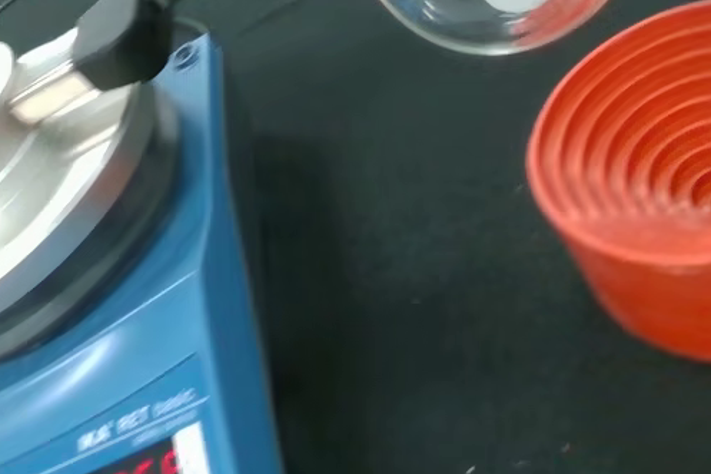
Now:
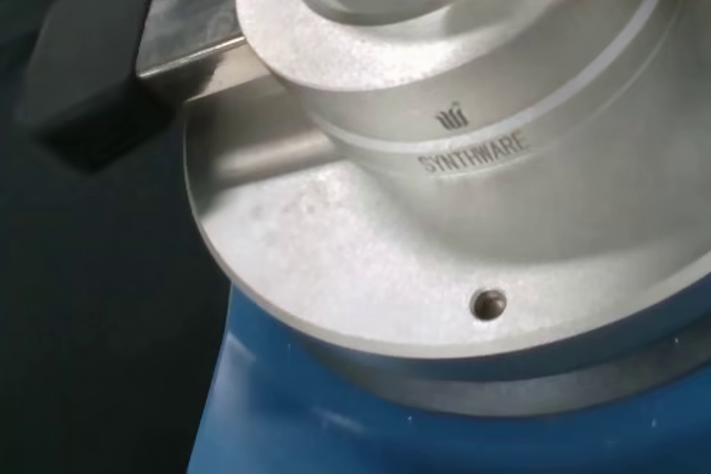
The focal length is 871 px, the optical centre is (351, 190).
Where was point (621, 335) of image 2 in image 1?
[5, 292]
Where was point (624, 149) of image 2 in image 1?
[16, 212]
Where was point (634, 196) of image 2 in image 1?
[13, 231]
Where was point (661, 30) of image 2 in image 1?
[36, 159]
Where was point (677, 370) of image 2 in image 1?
[58, 314]
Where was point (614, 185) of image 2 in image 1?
[9, 228]
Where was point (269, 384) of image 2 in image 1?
out of view
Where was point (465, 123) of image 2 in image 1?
out of view
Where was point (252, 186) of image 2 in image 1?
out of view
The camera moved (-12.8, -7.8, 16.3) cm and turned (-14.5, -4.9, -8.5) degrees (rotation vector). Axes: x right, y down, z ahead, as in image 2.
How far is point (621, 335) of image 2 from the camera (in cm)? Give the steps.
In image 1: (5, 292)
Lens distortion: small
Without the rotation = (5, 292) rotated by (14.5, 4.9, 8.5) degrees = (91, 25)
Parallax in x = 91 - 621 = -530 px
Pixels from centre = 91 - 351 = -260 px
Depth = (focal length * move right - pixels from centre * move ahead) / parallax = (871 * (-12.8) - (-260) * 16.3) / (-530) = (-11148.8 - (-4238)) / (-530) = -6910.8 / (-530) = 13.0 cm
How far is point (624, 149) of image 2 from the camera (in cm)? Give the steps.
In image 1: (16, 212)
Lens distortion: small
Without the rotation = (16, 212) rotated by (14.5, 4.9, 8.5) degrees = (107, -54)
Parallax in x = 107 - 624 = -517 px
Pixels from centre = 107 - 351 = -244 px
Depth = (focal length * move right - pixels from centre * move ahead) / parallax = (871 * (-12.8) - (-244) * 16.3) / (-517) = (-11148.8 - (-3977.2)) / (-517) = -7171.6 / (-517) = 13.9 cm
